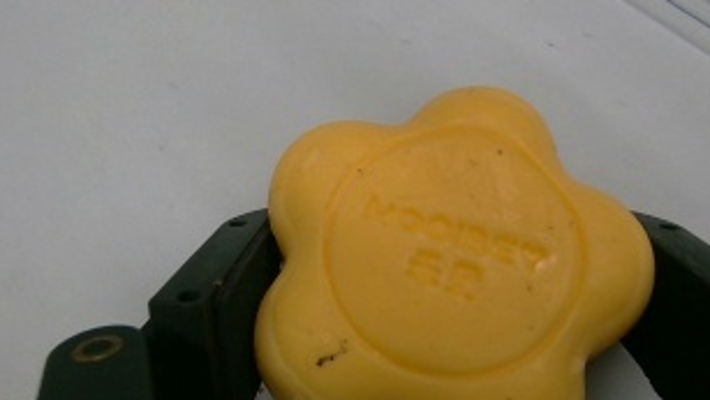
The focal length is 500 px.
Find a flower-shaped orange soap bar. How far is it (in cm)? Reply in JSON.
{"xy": [466, 278], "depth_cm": 6.4}
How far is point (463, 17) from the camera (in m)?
0.133
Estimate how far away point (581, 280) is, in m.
0.063
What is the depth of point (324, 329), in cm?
6.3
